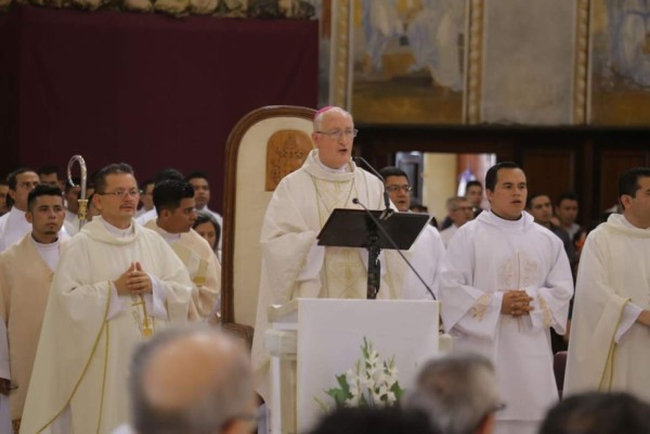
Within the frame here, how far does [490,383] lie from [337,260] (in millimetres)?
7976

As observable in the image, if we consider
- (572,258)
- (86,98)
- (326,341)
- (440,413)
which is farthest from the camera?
(86,98)

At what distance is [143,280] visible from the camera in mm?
16187

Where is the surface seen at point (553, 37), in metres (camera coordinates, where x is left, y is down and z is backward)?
(-2.77, -2.18, -33.41)

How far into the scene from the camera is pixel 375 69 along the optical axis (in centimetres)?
3375

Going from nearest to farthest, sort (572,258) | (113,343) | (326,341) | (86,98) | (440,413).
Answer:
(440,413)
(326,341)
(113,343)
(572,258)
(86,98)

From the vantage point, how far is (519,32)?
110 feet

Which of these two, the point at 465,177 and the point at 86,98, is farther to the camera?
the point at 465,177

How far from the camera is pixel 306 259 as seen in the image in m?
15.0

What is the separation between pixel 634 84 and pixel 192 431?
28009 millimetres

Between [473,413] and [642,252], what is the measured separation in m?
10.3

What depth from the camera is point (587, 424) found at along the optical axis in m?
6.16

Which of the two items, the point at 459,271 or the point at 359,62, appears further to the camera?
the point at 359,62

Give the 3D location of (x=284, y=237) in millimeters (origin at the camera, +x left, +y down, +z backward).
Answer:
(222, 109, -15031)

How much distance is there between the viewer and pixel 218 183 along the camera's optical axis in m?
32.5

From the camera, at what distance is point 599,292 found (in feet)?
55.9

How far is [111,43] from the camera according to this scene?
32.3 meters

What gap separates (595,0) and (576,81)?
1.04 metres

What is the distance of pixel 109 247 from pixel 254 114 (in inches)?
94.4

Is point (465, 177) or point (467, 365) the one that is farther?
point (465, 177)

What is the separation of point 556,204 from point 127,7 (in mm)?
6194

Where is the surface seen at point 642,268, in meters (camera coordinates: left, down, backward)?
(-1.98, 0.32, -17.14)

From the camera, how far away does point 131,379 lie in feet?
20.0
